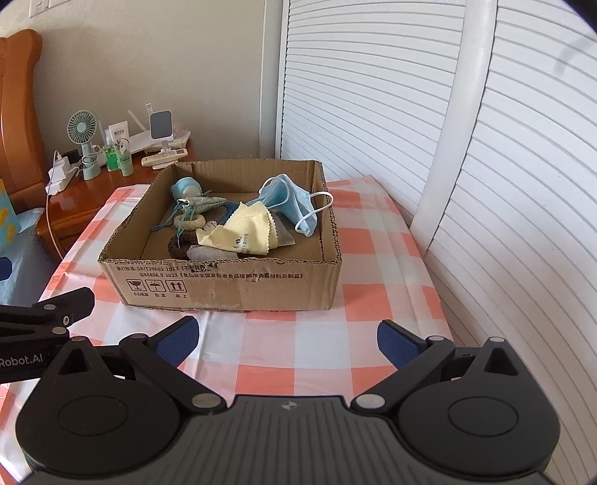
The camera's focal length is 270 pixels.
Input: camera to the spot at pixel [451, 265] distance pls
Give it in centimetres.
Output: 37.7
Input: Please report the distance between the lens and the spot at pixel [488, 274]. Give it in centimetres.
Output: 31.1
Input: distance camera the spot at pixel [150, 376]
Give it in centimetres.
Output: 6.3
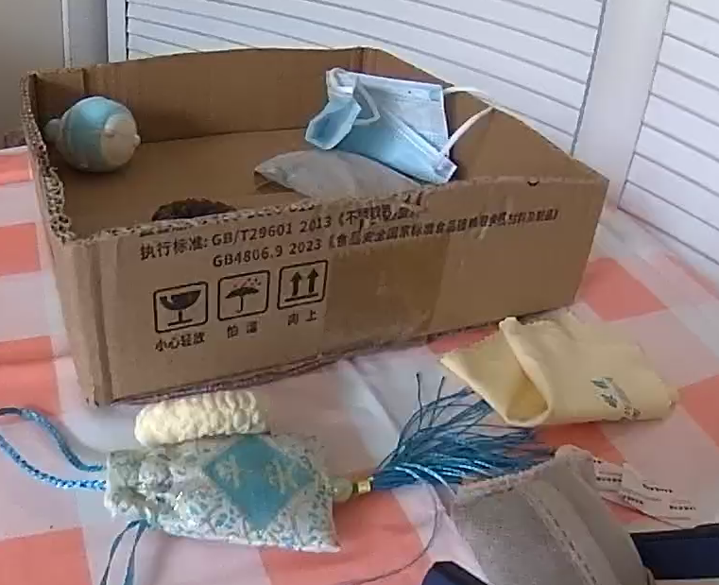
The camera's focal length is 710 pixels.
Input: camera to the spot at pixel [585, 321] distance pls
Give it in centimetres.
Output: 36.9
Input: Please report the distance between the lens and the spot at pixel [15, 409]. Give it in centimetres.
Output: 25.1
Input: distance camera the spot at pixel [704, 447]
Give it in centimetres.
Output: 30.0
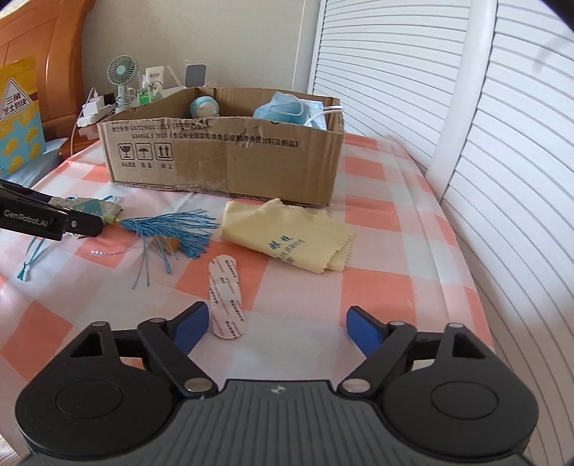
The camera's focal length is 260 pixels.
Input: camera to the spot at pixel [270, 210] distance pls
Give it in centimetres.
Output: 23.3
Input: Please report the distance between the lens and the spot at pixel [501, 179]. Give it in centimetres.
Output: 23.6
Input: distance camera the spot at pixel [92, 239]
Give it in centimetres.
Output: 20.0
